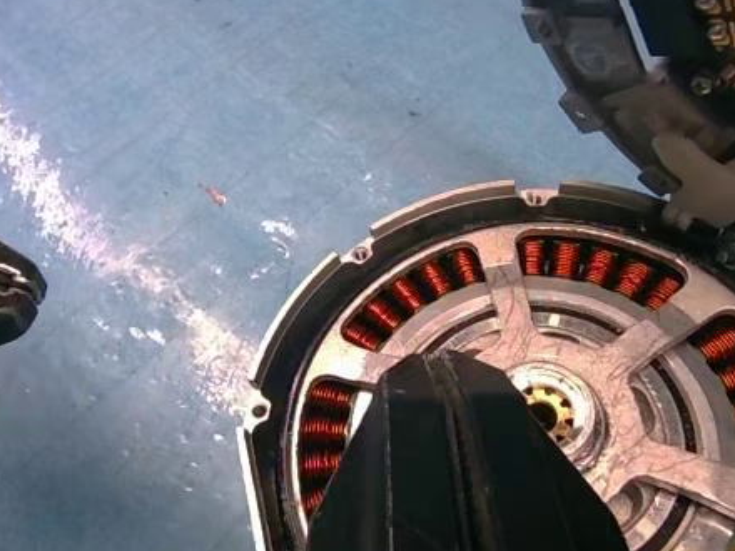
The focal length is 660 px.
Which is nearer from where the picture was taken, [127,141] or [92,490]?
[92,490]

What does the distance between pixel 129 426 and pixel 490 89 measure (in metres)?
0.128

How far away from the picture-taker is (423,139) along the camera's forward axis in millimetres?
179

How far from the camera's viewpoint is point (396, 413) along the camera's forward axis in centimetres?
7.8

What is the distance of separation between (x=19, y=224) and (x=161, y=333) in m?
0.063

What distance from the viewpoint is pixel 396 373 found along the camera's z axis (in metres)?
0.093

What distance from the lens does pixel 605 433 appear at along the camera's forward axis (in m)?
0.102

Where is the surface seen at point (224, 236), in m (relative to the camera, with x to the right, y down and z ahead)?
(-0.037, -0.010, 0.174)

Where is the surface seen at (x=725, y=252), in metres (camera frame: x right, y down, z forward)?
(0.059, -0.004, 0.110)

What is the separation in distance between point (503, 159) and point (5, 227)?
0.463ft

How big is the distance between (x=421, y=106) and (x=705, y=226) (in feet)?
0.307

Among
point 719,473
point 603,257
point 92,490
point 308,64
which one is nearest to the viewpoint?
point 719,473

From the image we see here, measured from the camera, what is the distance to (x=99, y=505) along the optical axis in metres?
0.141

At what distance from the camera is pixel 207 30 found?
219mm

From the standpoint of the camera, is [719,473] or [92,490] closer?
[719,473]

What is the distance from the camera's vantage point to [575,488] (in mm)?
69

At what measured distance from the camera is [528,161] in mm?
169

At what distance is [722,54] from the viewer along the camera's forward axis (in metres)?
0.091

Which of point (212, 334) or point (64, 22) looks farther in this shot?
point (64, 22)

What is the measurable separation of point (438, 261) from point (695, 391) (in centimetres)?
4.7

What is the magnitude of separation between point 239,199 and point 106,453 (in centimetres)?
7.3

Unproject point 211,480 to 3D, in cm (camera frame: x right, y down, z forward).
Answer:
(-3.4, 4.4, 14.0)

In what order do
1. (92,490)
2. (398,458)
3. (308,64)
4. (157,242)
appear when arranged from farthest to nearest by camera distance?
(308,64), (157,242), (92,490), (398,458)
